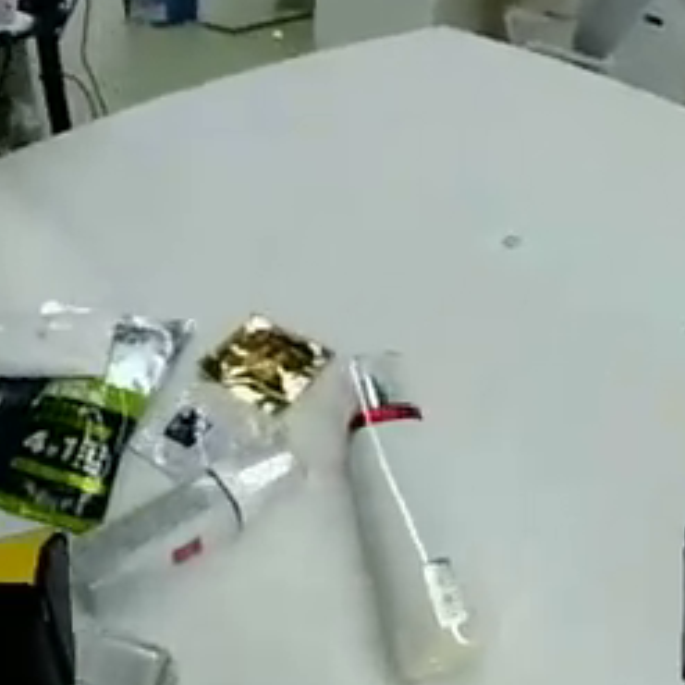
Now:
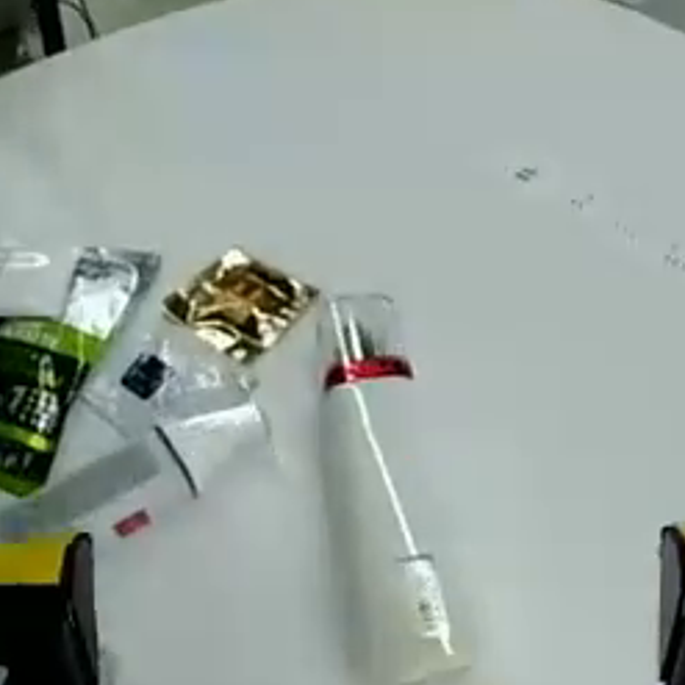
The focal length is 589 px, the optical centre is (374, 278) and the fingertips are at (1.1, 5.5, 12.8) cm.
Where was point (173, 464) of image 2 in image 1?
[224, 500]
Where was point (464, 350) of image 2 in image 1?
[468, 399]
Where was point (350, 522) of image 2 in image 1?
[377, 541]
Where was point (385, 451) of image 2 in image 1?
[400, 481]
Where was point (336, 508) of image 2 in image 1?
[365, 530]
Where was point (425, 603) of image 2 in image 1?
[442, 596]
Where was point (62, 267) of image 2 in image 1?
[101, 331]
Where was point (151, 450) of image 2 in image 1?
[202, 490]
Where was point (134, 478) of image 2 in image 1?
[187, 514]
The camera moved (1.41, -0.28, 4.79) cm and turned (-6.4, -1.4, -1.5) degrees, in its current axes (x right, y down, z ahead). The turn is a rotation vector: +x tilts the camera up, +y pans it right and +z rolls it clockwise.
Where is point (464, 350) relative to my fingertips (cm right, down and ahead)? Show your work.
Same point in image 1: (468, 399)
Lens distortion: too large to triangulate
Depth by eye ≈ 29.8 cm
Right of the camera = (x - centre x) · depth / focal length = (464 - 374) · 29.8 / 589 = 4.6 cm
Down from the camera = (y - centre y) · depth / focal length = (350 - 278) · 29.8 / 589 = 3.6 cm
Offset = (right, down, depth) - fingertips = (4.6, 3.6, 29.8) - (1.1, 5.5, 12.8) = (3.5, -1.9, 17.0) cm
Between the fingers? no
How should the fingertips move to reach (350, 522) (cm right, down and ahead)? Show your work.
Same point in image 1: (377, 541)
Lens distortion: too large to triangulate
Depth by eye ≈ 19.9 cm
Right of the camera ≈ -0.8 cm
Down from the camera ≈ 8.8 cm
Offset = (right, down, depth) - fingertips = (-0.8, 8.8, 19.9) - (1.1, 5.5, 12.8) = (-1.9, 3.3, 7.1) cm
Between the fingers? no
